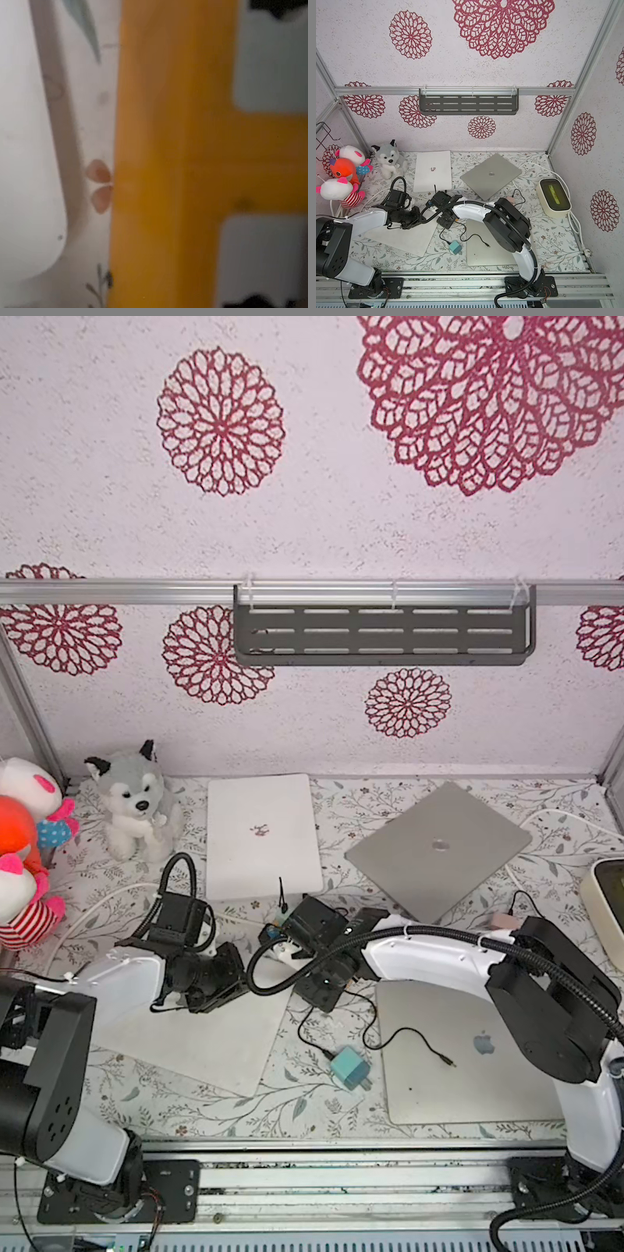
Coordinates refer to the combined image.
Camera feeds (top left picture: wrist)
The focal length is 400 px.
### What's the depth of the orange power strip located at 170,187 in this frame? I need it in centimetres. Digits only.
7.3

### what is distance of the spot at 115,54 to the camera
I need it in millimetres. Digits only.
95

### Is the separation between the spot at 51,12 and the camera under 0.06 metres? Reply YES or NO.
NO

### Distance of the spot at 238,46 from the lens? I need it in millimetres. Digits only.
71

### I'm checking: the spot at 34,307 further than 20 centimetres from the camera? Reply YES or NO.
NO

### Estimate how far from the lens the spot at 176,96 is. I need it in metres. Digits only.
0.071

